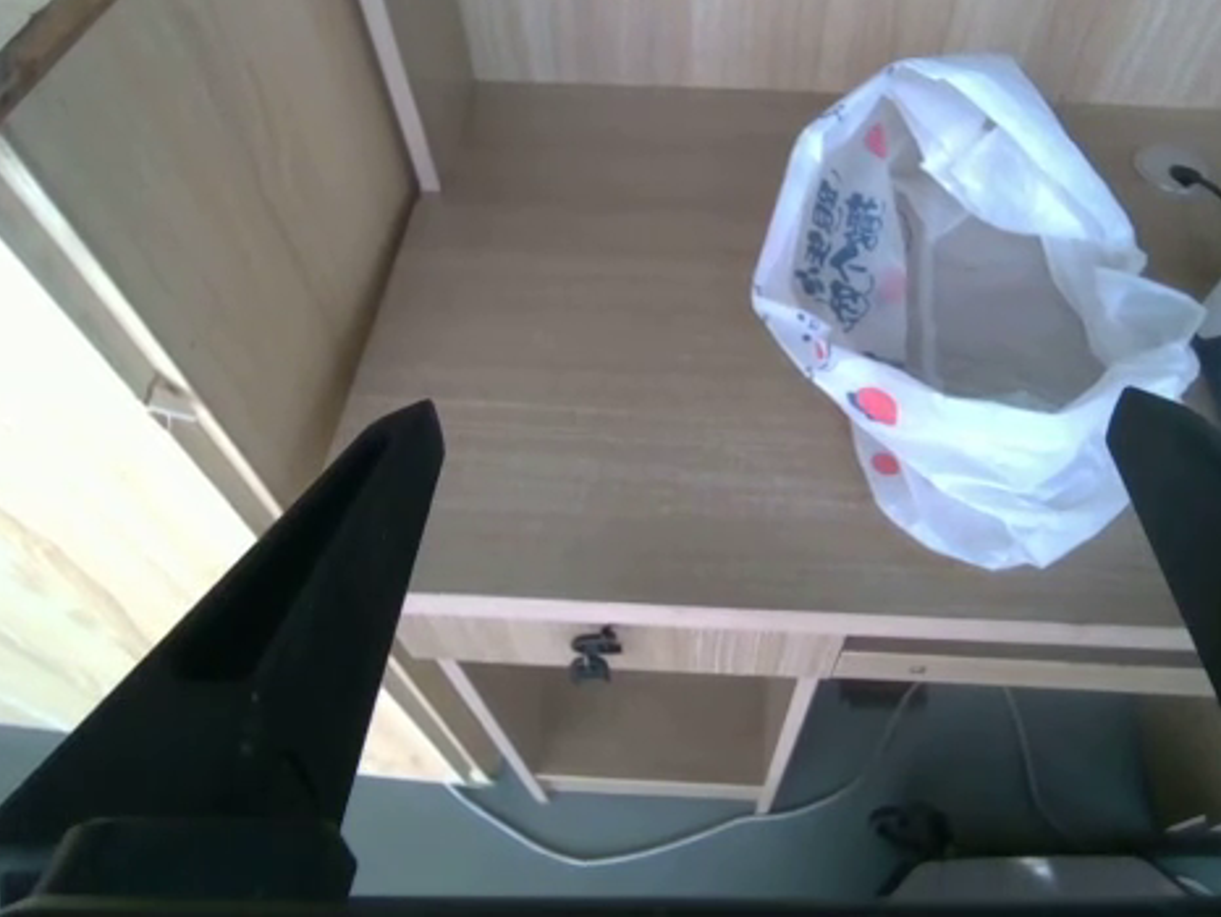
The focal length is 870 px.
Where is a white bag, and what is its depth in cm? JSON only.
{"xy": [962, 310], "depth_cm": 59.2}
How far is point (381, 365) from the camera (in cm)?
56.0
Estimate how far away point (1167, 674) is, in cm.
57.0
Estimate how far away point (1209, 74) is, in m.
0.695
